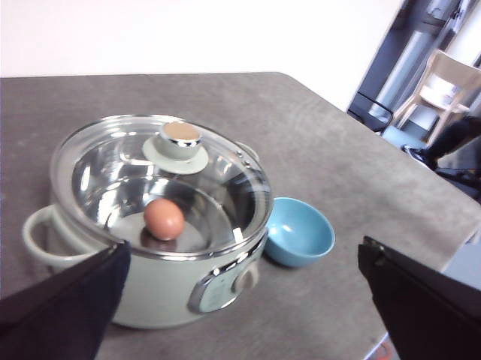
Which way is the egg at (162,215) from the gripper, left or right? Left, judging by the image.
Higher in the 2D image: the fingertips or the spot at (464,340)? In the 2D image, the fingertips appear higher than the spot at (464,340).
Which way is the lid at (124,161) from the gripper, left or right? Left, judging by the image.
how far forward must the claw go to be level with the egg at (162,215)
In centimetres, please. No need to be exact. It's 25 cm.
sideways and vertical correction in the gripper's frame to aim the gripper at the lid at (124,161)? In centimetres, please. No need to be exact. The alignment correction needed for the lid at (124,161) in the gripper frame is 15 cm to the left and 6 cm down.
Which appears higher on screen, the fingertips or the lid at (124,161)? In the 2D image, the lid at (124,161) appears higher than the fingertips.
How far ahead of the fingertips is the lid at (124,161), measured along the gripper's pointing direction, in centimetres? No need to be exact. 29 cm from the fingertips.
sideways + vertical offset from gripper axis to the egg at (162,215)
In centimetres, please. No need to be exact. Go 10 cm to the left and 11 cm down.
